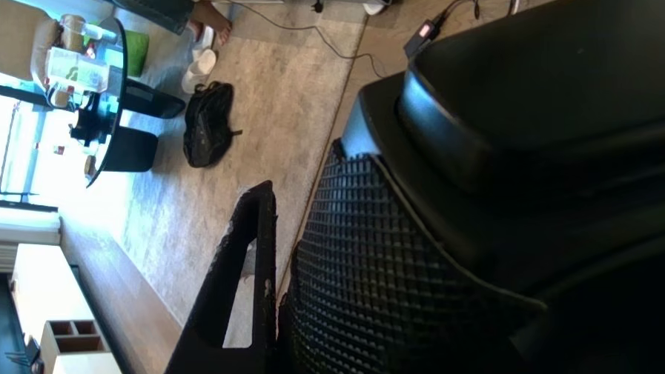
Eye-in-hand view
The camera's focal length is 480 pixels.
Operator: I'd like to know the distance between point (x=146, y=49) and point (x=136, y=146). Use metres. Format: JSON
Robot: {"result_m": 0.79}
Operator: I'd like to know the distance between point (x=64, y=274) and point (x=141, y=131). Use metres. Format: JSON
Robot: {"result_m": 1.39}
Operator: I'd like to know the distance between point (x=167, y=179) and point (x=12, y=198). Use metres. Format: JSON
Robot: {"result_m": 2.48}
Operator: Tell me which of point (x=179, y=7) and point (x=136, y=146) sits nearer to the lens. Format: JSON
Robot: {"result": "point (x=179, y=7)"}
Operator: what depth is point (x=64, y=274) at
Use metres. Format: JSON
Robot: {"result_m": 3.25}
